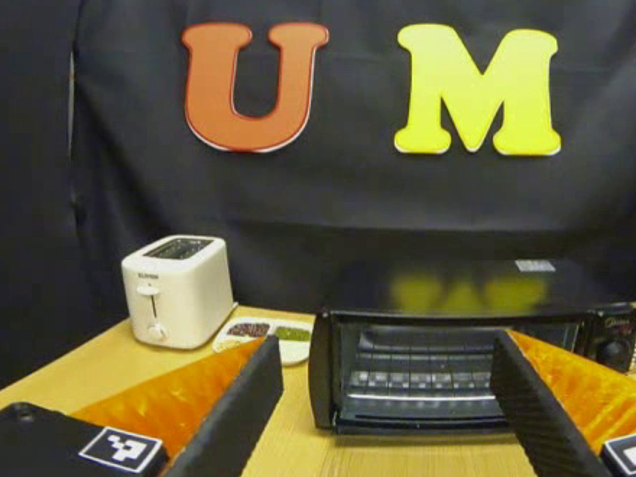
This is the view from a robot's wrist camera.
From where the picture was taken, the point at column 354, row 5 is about 882 millimetres away.
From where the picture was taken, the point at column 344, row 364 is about 524 millimetres away.
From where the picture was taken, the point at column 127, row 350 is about 719 millimetres away.
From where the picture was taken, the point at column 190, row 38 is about 943 millimetres away.
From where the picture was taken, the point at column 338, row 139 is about 935 millimetres away.
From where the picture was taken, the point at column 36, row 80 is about 823 millimetres away.
